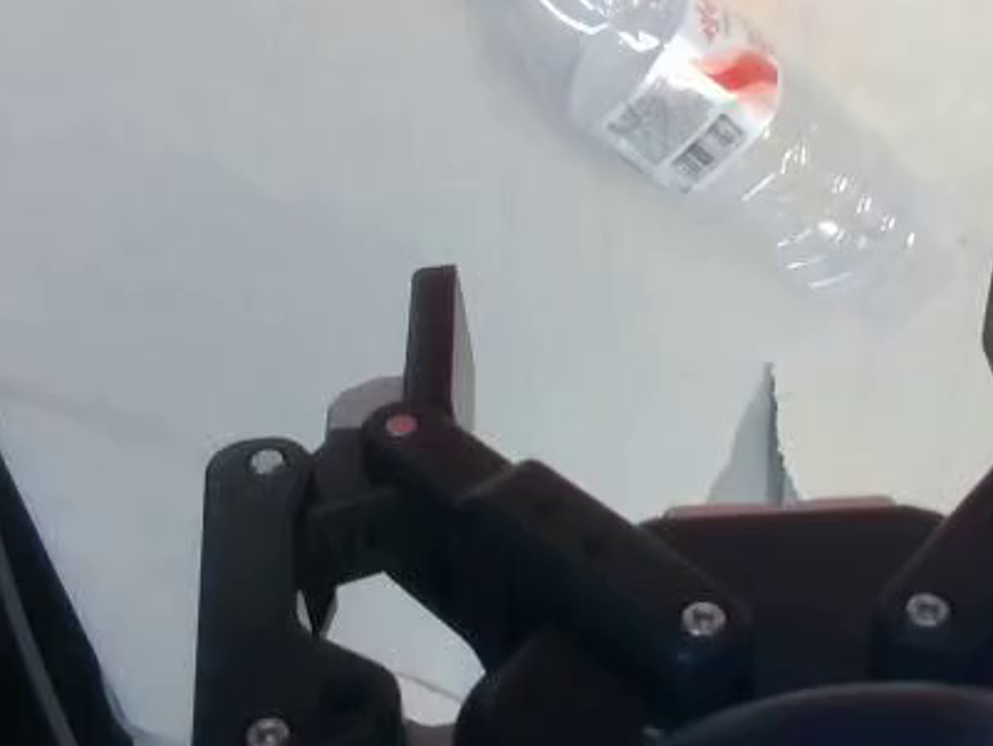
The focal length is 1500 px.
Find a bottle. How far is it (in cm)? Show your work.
Position in the image: (647, 63)
Edge pixels: (629, 159), (732, 13)
Size in pixels = sqrt((732 - 629)**2 + (159 - 13)**2) = 179 px
Physical size ~ 6.1 cm
Distance = focal length * physical size / size in pixels = 1500 * 6.1 / 179 = 51.1 cm
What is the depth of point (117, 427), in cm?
73.2
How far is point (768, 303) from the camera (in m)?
0.668
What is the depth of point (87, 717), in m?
0.949
